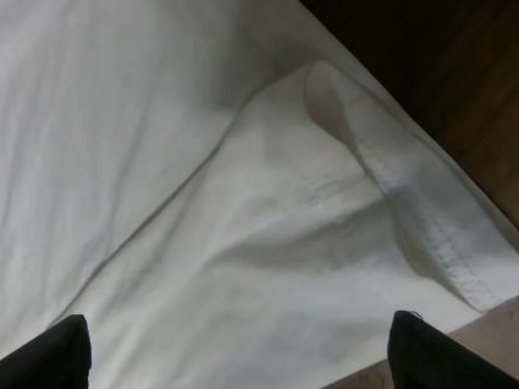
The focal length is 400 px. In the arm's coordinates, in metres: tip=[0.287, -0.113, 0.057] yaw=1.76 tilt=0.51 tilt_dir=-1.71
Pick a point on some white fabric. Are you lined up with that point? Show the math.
White fabric: at (61, 196)
Where the gripper would land: (321, 247)
Gap right in the picture: about -0.149 m
Gap up in the picture: about 0.001 m
Picture right, in the arm's axes = (cos(yaw), sin(yaw)) = (cos(1.76), sin(1.76)) = (-0.188, 0.982)
Picture up, in the arm's axes = (-sin(yaw), cos(yaw)) = (-0.982, -0.188)
Move = gap right * picture right + gap up * picture up = -0.149 * (-0.188, 0.982) + 0.001 * (-0.982, -0.188) = (0.027, -0.147) m
Target = tip + move = (0.287, -0.113) + (0.027, -0.147) = (0.314, -0.260) m
Distance to move = sqrt(0.027^2 + (-0.147)^2) = 0.149 m
Lined up (within 0.02 m)? 0.149 >= 0.02, so no
